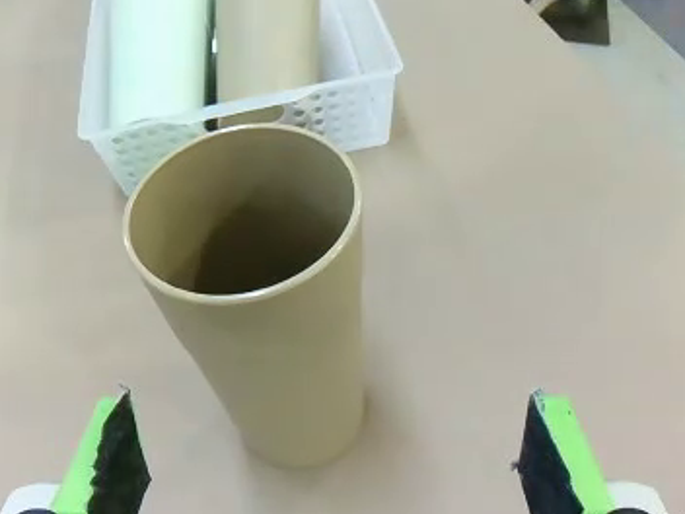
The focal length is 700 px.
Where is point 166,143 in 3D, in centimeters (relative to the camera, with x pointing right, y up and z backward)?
(-11.3, 7.2, -43.8)

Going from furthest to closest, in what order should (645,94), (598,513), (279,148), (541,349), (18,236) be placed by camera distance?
(645,94), (18,236), (541,349), (279,148), (598,513)

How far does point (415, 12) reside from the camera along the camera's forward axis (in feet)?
1.98

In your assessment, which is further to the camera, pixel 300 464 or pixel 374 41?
pixel 374 41

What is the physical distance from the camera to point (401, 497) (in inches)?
13.08

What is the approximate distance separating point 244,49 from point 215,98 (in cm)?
5.0

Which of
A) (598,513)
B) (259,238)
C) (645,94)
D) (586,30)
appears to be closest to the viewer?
(598,513)

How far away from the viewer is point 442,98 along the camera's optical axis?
20.52 inches

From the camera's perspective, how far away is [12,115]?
57.1 centimetres

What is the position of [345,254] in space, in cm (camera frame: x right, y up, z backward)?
(0.1, 0.1, -23.3)

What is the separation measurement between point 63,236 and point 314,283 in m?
0.30

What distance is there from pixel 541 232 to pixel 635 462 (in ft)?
0.52

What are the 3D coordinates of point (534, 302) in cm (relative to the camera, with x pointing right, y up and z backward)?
(11.0, -2.7, -39.6)

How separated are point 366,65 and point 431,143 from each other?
0.08 m

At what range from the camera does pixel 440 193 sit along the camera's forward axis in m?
0.46

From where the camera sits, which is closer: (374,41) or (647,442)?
(647,442)

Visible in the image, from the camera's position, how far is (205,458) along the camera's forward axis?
354 mm

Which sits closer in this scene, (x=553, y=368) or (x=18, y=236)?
(x=553, y=368)

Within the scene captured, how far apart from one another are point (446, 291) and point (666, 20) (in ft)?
6.76

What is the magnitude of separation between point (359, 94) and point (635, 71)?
1716mm

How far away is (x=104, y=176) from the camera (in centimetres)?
50.4

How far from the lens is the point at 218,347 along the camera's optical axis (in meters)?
0.25

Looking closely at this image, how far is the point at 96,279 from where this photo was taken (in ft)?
1.44
